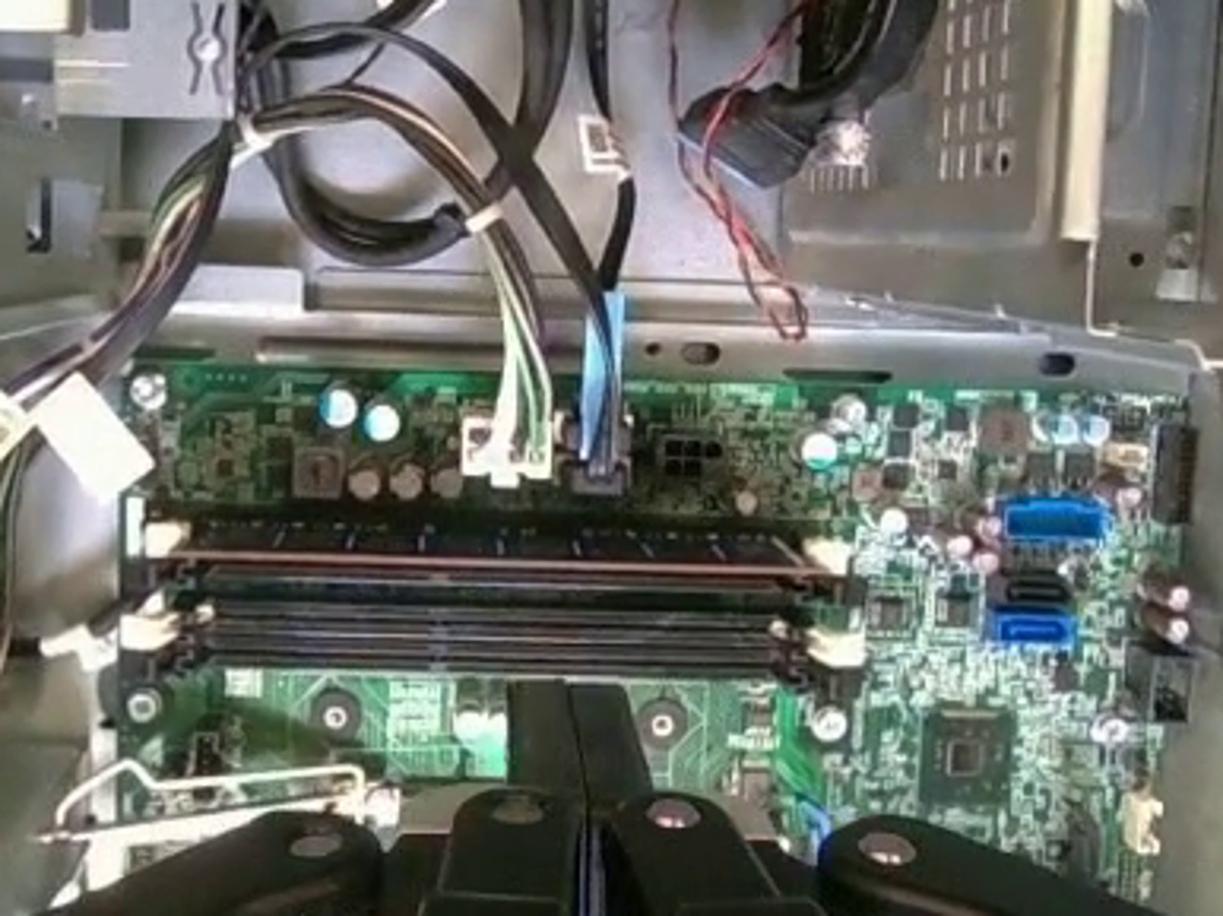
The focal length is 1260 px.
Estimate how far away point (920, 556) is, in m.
0.288
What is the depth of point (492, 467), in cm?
26.0
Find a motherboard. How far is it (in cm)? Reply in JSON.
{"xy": [967, 549], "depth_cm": 28.4}
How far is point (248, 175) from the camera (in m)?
0.291
